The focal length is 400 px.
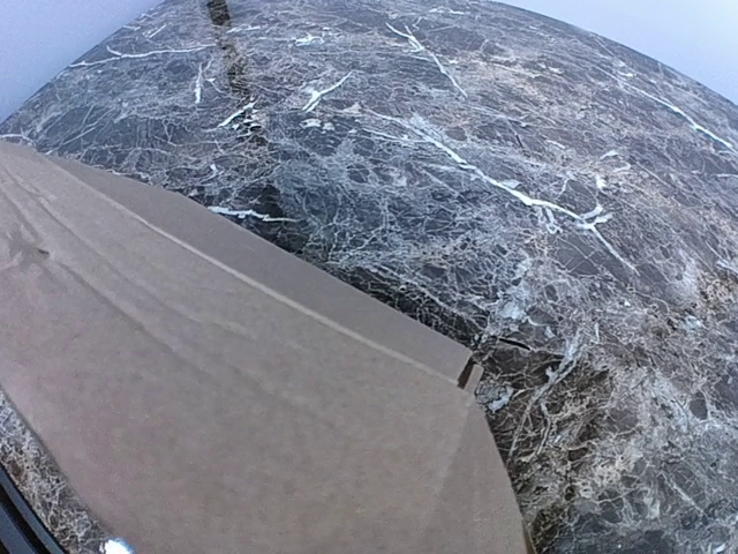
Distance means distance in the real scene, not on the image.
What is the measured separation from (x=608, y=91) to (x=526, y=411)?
0.335 m

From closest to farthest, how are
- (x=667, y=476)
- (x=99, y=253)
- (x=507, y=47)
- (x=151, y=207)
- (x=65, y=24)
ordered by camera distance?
(x=667, y=476)
(x=99, y=253)
(x=151, y=207)
(x=507, y=47)
(x=65, y=24)

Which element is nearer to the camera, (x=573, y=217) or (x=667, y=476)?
(x=667, y=476)

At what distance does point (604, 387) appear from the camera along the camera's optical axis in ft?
0.575

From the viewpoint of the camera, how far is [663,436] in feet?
0.514

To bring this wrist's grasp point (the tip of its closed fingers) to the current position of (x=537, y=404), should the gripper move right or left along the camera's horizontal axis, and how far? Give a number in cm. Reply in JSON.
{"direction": "right", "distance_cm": 8.8}

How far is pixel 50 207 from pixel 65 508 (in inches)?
8.05

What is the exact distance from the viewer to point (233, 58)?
363mm

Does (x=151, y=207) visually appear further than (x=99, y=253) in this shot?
Yes

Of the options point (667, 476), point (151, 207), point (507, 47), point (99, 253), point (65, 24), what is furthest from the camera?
point (65, 24)

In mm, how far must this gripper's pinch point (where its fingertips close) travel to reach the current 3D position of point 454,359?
107

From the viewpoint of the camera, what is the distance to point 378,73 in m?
0.325

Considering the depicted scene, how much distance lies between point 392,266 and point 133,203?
182 millimetres

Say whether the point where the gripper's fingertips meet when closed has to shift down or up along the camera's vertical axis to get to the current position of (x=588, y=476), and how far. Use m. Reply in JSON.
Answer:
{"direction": "down", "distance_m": 0.044}

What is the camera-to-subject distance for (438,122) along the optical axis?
0.284m

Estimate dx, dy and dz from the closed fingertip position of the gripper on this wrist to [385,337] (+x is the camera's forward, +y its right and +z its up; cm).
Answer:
(10.1, 1.3, 2.2)

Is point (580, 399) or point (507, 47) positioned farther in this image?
point (507, 47)

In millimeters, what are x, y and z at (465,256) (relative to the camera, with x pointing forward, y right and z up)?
(221, 61, 12)

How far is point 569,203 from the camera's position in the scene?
23.8cm

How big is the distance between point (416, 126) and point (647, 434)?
0.842 ft

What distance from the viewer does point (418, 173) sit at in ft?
0.838

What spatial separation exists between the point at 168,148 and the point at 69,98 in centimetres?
25.6

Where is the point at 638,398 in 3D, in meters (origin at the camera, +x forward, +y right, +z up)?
(0.170, 0.151, -0.065)

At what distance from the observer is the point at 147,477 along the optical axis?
165 millimetres

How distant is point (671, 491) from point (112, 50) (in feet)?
2.467

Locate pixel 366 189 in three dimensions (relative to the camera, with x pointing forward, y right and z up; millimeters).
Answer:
(250, 5, 57)

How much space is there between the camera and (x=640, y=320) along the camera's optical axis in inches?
7.57
